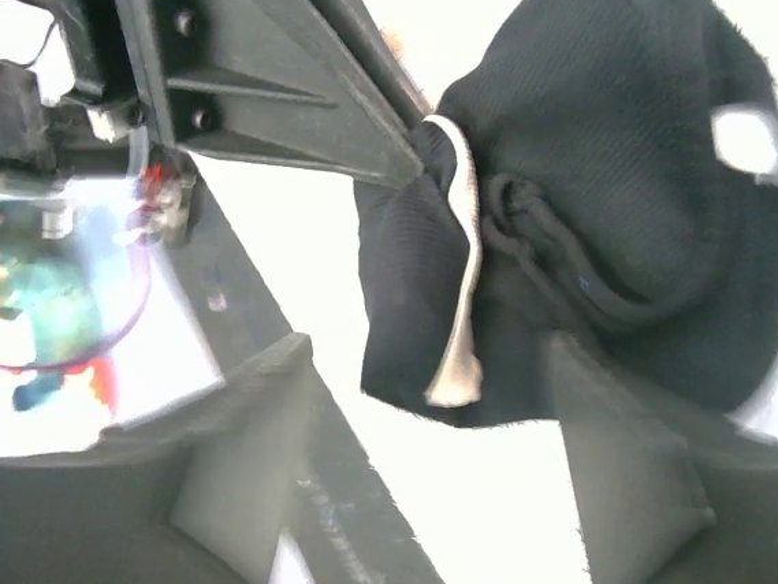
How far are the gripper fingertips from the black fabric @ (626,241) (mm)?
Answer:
58
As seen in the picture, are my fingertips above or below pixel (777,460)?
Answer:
above
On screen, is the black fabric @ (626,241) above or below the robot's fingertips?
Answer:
above
